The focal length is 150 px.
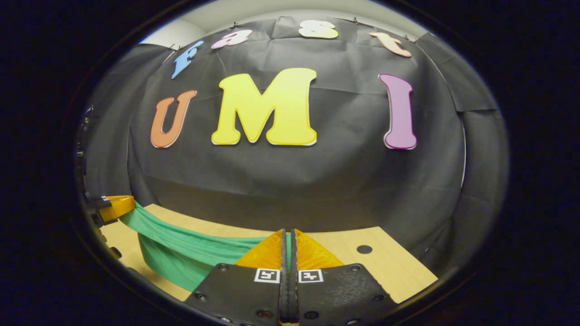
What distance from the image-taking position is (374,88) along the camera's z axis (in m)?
0.36

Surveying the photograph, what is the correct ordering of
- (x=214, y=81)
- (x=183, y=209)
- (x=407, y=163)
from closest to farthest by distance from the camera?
1. (x=407, y=163)
2. (x=214, y=81)
3. (x=183, y=209)

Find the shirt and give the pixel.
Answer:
[181, 249]

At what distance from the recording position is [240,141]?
0.42 m

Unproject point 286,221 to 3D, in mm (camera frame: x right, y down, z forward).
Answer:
(-16, 209, 465)

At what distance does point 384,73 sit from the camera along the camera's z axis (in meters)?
0.35

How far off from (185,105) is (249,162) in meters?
0.43

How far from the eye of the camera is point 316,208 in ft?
1.46

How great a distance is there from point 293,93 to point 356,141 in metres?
0.25

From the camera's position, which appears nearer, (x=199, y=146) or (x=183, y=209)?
(x=199, y=146)

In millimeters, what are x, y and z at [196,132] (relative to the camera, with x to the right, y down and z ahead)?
(-347, -143, 433)

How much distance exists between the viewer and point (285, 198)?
43.3 cm

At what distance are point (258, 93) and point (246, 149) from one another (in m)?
0.21

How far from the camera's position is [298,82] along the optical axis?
39.2 cm

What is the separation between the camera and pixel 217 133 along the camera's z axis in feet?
1.40

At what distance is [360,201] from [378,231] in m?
0.21

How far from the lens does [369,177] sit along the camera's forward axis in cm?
40.4

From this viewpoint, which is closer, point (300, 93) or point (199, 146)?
point (300, 93)
